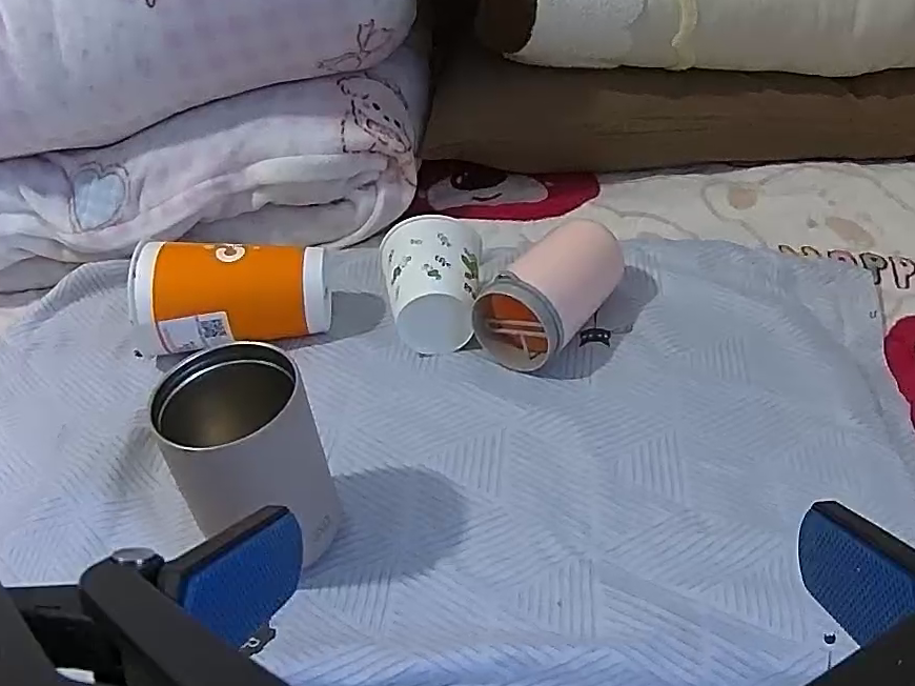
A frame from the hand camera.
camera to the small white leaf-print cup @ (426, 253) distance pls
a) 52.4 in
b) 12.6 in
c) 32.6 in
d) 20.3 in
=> d)
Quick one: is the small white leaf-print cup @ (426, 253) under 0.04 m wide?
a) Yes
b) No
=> b)
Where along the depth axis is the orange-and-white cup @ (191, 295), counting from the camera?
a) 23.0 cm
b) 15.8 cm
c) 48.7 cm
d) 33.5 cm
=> c)
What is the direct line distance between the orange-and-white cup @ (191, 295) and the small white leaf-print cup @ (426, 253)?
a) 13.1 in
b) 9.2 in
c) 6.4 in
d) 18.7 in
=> c)
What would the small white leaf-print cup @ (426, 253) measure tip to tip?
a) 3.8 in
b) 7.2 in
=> a)
